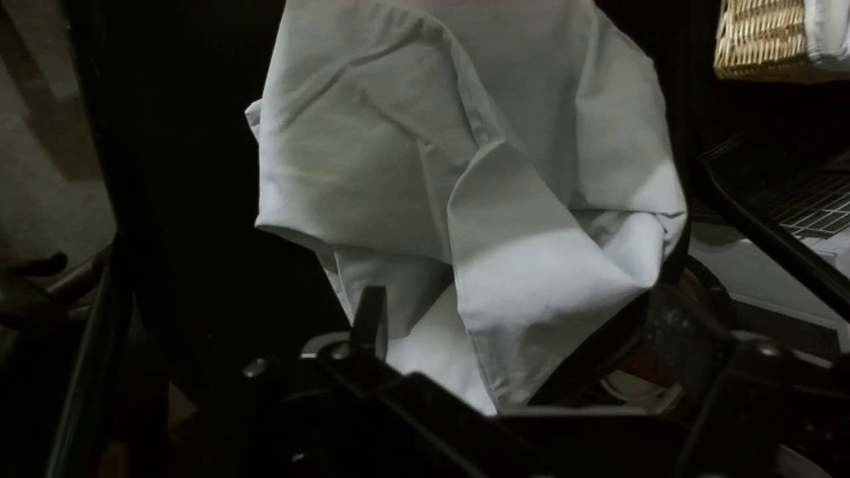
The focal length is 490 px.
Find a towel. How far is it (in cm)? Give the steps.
Pixel: (470, 180)
Endpoints: (259, 206), (684, 206)
Span in pixels = 684 - 259 = 425 px
Actual span ≈ 22.0 cm
Depth = focal length * actual span / span in pixels = 490 * 22.0 / 425 = 25.4 cm
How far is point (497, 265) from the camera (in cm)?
22.5
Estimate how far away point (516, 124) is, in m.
0.269
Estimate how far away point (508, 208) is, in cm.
23.5
